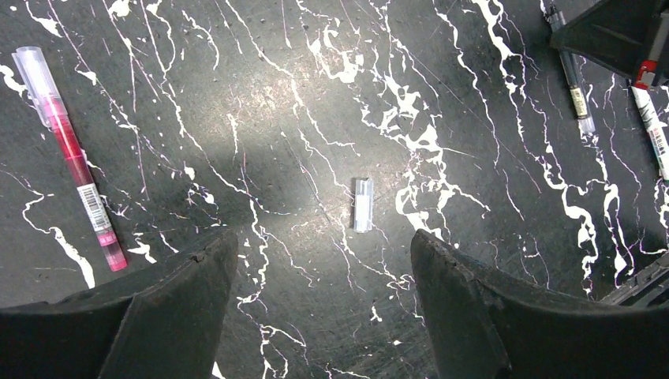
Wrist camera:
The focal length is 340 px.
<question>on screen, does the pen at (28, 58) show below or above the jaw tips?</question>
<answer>Above.</answer>
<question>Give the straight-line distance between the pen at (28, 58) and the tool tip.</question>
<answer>199 mm.</answer>
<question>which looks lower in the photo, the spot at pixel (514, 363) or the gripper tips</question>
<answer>The spot at pixel (514, 363).</answer>
